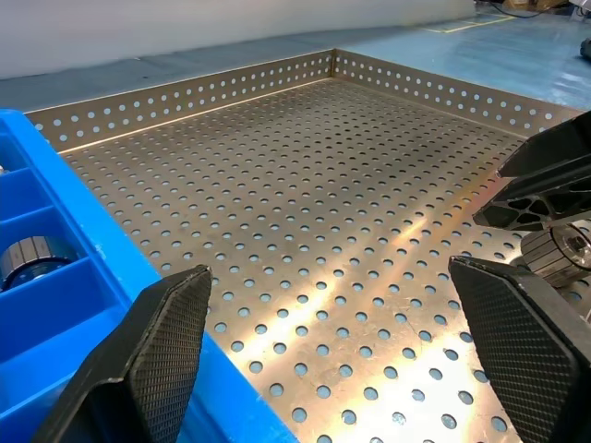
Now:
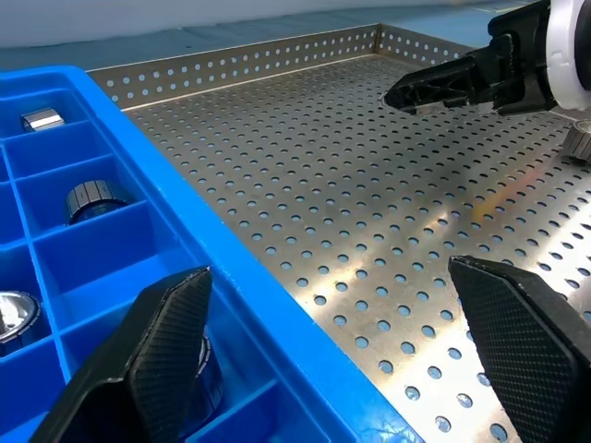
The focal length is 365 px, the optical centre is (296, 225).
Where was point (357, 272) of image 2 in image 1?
[318, 313]
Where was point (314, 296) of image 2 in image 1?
[273, 344]
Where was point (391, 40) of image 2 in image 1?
[345, 64]
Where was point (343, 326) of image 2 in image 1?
[303, 374]
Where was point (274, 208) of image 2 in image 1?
[231, 248]
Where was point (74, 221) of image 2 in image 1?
[8, 286]
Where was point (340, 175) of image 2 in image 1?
[298, 208]
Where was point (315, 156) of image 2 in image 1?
[273, 188]
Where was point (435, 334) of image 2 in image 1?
[397, 374]
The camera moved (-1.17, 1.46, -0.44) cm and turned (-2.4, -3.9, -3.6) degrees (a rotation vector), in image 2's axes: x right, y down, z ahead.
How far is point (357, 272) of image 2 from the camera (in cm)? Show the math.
In image 1: (318, 313)
Lens distortion: small
Corrected for the turn = (318, 313) rotated by (2.4, 3.9, 3.6) degrees = (338, 299)
Shift in y = 299 - 272 = 27 px
Pixels from centre = 299 - 225 = 74 px
Depth = (focal length × move down - pixels from centre × move ahead) / shift = (365 × 1.46 - 74 × (-0.44)) / 27 = (532.9 - (-32.56)) / 27 = 565.46 / 27 = 20.9 cm
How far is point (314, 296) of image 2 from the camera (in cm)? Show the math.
In image 1: (273, 344)
Lens distortion: small
Corrected for the turn = (273, 344) rotated by (2.4, 3.9, 3.6) degrees = (291, 326)
Shift in y = 326 - 296 = 30 px
Pixels from centre = 326 - 225 = 101 px
Depth = (focal length × move down - pixels from centre × move ahead) / shift = (365 × 1.46 - 101 × (-0.44)) / 30 = (532.9 - (-44.44)) / 30 = 577.34 / 30 = 19.2 cm
